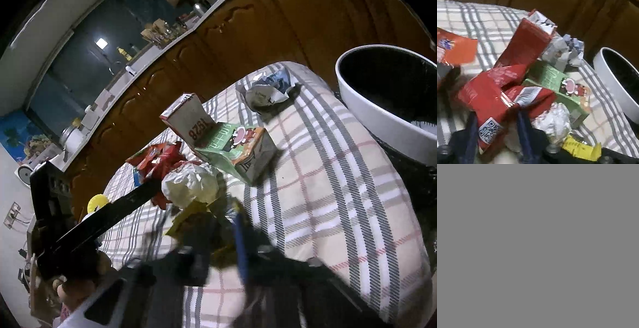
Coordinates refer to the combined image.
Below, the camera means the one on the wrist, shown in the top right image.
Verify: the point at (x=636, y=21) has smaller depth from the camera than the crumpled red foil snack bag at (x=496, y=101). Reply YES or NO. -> NO.
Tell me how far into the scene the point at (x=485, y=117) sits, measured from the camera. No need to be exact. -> 0.11 m.
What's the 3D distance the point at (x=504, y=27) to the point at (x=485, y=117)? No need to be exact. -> 0.20 m.
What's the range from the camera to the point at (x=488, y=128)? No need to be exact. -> 0.11 m.
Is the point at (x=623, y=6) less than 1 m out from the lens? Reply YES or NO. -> YES.
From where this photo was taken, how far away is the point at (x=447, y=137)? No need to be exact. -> 0.13 m.
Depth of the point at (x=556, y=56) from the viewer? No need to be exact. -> 0.24 m.
